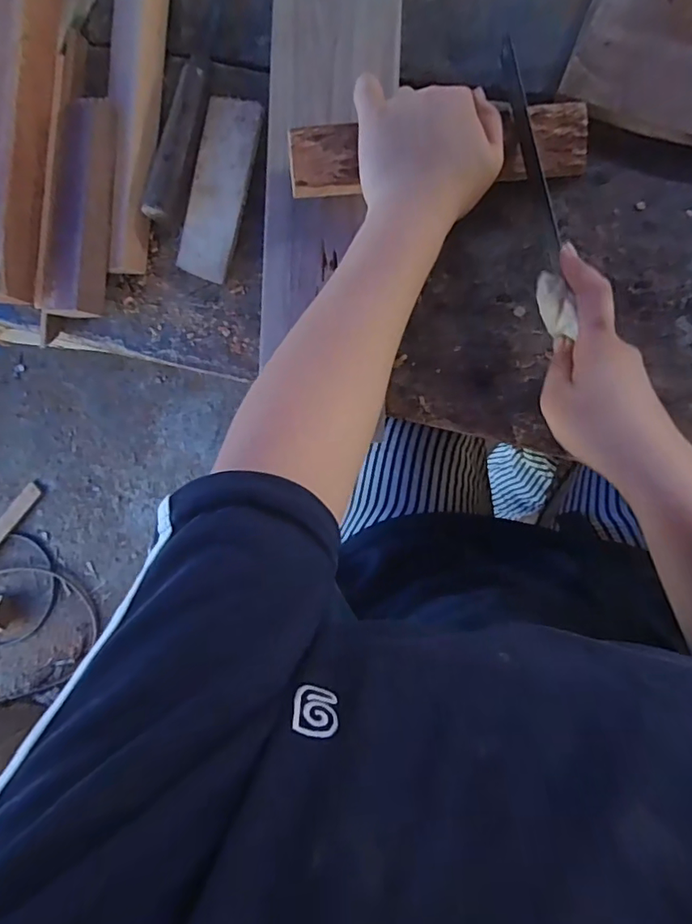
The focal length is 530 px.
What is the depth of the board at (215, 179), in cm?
45.8
